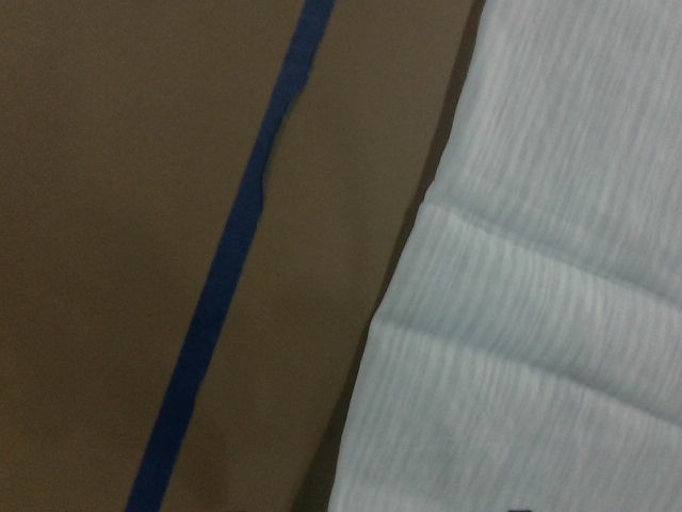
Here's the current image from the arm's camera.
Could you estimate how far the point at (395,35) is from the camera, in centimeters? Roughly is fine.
approximately 18 cm
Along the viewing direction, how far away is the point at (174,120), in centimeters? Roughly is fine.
approximately 17 cm
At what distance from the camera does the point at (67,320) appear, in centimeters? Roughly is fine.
approximately 17 cm
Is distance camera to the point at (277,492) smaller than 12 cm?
no
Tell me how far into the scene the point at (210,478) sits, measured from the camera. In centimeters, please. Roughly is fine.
approximately 17 cm
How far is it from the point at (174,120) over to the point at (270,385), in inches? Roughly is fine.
approximately 4 in
